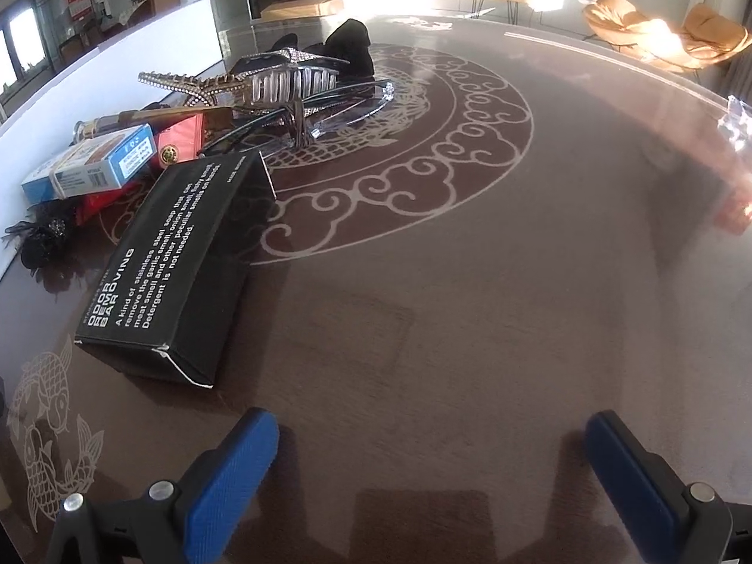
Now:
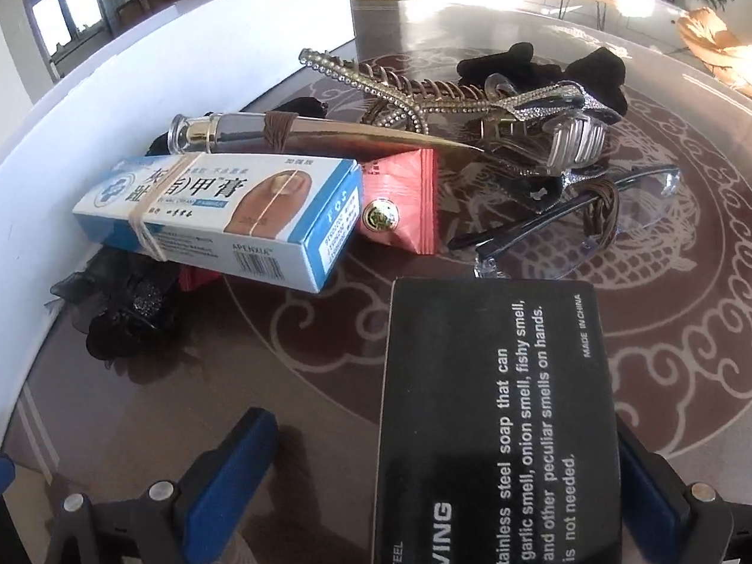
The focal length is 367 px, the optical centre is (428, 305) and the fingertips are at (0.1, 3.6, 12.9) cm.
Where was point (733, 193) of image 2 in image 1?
[486, 95]
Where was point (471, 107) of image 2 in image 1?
[237, 85]
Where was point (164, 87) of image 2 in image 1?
[89, 109]
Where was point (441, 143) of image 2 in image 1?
[206, 109]
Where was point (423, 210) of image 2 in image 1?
[195, 149]
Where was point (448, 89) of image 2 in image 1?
[225, 77]
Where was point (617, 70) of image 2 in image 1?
[362, 35]
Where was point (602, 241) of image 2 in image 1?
[297, 138]
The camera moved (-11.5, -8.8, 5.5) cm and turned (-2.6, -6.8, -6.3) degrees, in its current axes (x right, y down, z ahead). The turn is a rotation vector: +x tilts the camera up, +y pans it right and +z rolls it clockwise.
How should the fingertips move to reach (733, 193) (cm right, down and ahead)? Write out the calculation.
In image 1: (486, 95)
Lens distortion: too large to triangulate
Estimated depth ≈ 17.5 cm
Right of the camera ≈ 20.6 cm
Down from the camera ≈ -7.6 cm
Offset = (right, down, depth) - fingertips = (20.6, -7.6, 17.5) - (0.1, 3.6, 12.9) = (20.5, -11.2, 4.6) cm
Between the fingers? no
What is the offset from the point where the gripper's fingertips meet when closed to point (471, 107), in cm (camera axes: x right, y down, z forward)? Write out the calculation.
In image 1: (237, 85)
Lens distortion: too large to triangulate
Estimated depth ≈ 15.6 cm
Right of the camera ≈ 2.1 cm
Down from the camera ≈ -9.5 cm
Offset = (right, down, depth) - fingertips = (2.1, -9.5, 15.6) - (0.1, 3.6, 12.9) = (2.0, -13.1, 2.7) cm
Between the fingers? no
